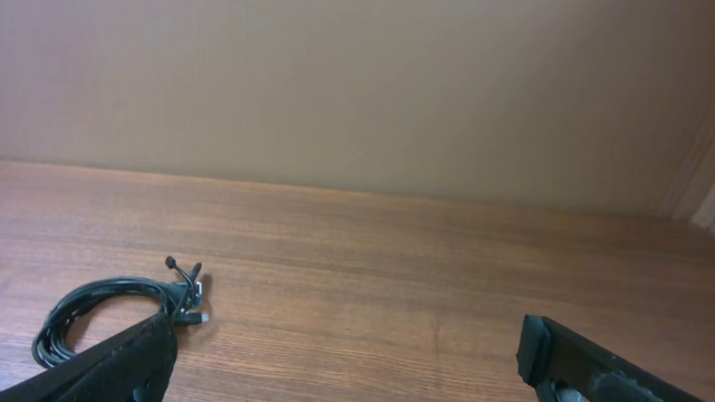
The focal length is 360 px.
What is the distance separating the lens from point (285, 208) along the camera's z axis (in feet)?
1.843

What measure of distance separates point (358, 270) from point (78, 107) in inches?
22.65

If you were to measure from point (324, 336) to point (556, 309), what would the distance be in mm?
253

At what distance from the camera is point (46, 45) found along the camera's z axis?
0.583 metres

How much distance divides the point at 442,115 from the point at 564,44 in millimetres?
199

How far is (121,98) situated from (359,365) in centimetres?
59.3

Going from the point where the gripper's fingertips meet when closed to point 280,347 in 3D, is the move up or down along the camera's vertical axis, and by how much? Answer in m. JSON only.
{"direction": "down", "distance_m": 0.096}

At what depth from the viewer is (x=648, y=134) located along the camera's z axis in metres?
0.574

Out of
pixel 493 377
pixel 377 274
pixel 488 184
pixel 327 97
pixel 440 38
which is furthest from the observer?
pixel 488 184

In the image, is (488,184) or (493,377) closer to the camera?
(493,377)

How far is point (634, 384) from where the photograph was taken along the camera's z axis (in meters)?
0.062

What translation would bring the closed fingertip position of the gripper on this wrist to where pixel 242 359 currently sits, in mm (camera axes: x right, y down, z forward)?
(-94, 101, 213)

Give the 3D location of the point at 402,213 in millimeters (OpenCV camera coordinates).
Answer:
(77, 21, 571)

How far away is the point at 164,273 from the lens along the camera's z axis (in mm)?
403

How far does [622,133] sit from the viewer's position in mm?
576

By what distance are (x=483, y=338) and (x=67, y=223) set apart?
0.536 meters

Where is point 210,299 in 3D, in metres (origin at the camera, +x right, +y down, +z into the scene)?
(-0.147, 0.102, 0.369)

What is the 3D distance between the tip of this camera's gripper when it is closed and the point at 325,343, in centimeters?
25.5

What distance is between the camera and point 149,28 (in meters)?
0.562

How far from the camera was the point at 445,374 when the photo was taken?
306 millimetres

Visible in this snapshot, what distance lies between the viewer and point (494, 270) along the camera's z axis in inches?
17.65

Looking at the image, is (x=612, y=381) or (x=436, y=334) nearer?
(x=612, y=381)

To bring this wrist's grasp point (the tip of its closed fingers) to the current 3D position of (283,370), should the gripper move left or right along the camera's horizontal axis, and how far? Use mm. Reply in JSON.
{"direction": "left", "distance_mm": 59}

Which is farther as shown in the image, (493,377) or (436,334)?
(436,334)

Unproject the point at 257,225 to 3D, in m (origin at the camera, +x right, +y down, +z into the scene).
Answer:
(-0.136, 0.035, 0.510)

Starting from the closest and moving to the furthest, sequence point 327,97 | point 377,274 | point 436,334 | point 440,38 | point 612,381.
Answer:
1. point 612,381
2. point 436,334
3. point 377,274
4. point 440,38
5. point 327,97

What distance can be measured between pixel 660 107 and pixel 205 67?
720mm
